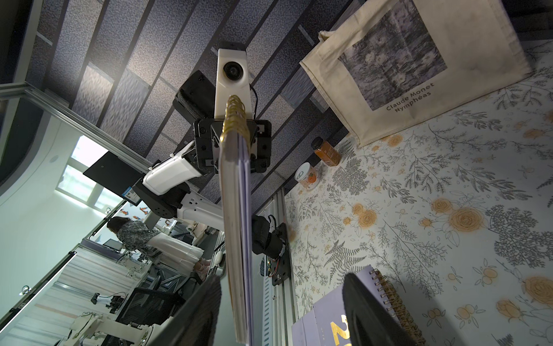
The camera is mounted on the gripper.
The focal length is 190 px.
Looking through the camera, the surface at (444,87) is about 42.9 cm away.
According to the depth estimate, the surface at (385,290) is 29.4 cm from the camera.
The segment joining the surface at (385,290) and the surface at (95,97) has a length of 98.1 cm.
